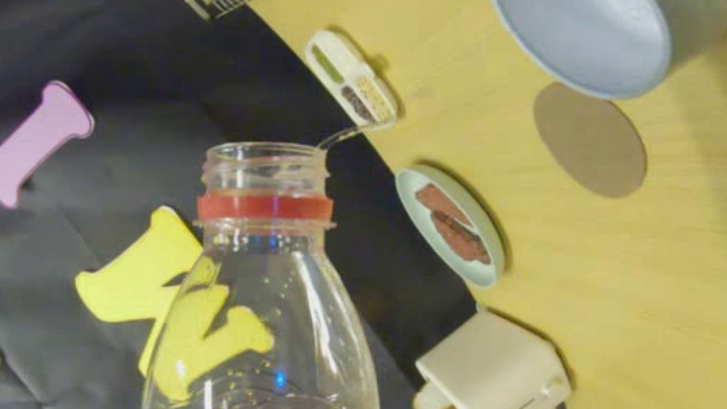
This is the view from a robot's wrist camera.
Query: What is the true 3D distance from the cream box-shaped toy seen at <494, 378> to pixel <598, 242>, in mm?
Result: 262 millimetres
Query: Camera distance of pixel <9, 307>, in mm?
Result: 758 millimetres
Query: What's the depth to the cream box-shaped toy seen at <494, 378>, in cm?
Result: 52.8 centimetres
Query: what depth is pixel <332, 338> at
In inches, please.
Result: 3.7 inches
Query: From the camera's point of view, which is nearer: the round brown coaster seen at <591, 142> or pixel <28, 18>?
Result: The round brown coaster seen at <591, 142>
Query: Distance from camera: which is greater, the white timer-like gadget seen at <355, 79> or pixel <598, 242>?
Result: The white timer-like gadget seen at <355, 79>
